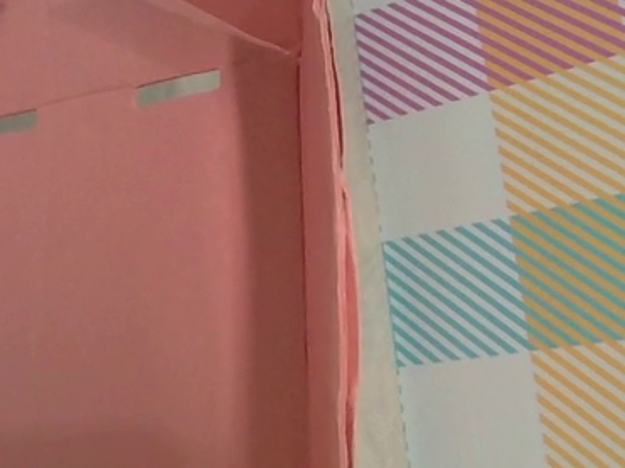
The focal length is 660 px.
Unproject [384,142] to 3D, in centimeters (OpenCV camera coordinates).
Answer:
(5.1, -6.4, 47.0)

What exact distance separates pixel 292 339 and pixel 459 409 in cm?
32.1

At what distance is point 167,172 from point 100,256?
22 mm

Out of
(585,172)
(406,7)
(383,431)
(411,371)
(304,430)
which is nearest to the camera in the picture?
(304,430)

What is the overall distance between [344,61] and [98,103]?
33.5cm

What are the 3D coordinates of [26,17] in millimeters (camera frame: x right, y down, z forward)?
(-65, -49, 153)

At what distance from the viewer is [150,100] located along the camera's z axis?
14.3 centimetres

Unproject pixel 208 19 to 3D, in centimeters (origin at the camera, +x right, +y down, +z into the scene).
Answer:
(-2.2, -4.6, 14.4)

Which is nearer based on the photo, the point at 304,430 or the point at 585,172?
the point at 304,430

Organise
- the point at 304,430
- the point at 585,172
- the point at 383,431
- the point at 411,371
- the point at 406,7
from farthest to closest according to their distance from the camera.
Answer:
the point at 406,7 > the point at 411,371 > the point at 585,172 > the point at 383,431 > the point at 304,430

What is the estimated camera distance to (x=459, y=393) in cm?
41.7

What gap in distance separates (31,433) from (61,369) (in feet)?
0.05

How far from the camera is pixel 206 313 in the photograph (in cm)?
12.9

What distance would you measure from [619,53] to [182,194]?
1.190ft

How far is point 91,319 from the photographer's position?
13.4 centimetres

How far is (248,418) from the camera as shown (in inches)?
4.77

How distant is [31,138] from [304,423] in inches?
3.41

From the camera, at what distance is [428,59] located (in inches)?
18.40

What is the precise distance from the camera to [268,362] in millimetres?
123

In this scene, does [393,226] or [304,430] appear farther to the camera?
[393,226]

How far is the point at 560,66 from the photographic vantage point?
1.396 feet

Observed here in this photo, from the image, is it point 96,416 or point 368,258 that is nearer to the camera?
point 96,416

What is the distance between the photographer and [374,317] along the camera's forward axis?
1.303ft
